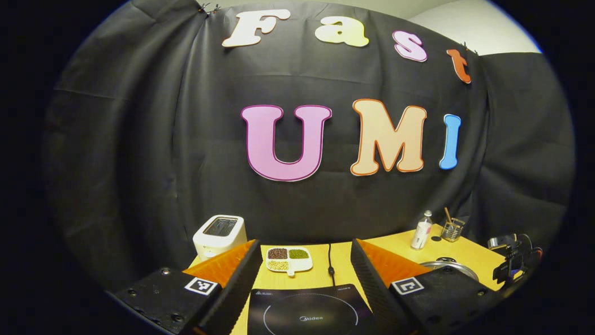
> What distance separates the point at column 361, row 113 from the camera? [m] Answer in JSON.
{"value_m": 0.566}
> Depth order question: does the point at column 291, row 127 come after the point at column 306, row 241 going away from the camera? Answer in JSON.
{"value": false}
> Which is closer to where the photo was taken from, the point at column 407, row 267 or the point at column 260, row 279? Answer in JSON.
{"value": "point at column 407, row 267"}
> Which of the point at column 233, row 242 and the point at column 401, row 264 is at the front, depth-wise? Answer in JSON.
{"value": "point at column 401, row 264"}
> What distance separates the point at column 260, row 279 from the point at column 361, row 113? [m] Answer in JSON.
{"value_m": 0.698}
